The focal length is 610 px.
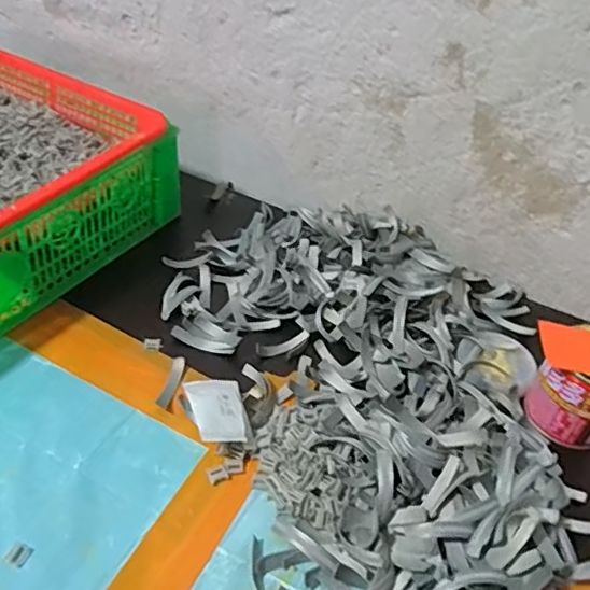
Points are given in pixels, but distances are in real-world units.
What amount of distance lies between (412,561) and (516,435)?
14.2 centimetres

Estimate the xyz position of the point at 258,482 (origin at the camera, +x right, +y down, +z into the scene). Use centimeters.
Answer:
(-2.5, 12.8, 41.7)

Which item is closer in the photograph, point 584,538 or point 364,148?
point 584,538

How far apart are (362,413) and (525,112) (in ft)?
0.949

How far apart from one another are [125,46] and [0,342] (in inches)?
14.21

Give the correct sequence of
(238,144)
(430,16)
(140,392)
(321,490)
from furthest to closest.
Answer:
(238,144)
(430,16)
(140,392)
(321,490)

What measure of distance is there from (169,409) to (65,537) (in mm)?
113

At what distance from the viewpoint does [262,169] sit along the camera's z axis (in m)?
0.670

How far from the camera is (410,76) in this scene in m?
0.544

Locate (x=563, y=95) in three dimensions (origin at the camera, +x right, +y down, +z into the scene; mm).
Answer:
(218, -162, 495)

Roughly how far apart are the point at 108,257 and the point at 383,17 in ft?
1.088

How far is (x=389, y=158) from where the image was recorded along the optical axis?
59.6 cm

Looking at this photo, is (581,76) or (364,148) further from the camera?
(364,148)

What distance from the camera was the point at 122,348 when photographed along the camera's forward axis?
49.5 centimetres

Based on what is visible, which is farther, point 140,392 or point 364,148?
point 364,148

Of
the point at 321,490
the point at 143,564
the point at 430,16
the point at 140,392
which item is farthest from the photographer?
the point at 430,16

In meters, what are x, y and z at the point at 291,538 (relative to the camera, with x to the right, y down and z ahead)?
(-0.002, 0.155, 0.389)

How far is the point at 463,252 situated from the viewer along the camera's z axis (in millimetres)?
609

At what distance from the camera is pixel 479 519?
15.42 inches

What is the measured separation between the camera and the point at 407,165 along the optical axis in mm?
591

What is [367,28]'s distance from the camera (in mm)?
536

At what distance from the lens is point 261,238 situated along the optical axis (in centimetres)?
59.6

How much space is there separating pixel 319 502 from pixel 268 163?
38.3cm
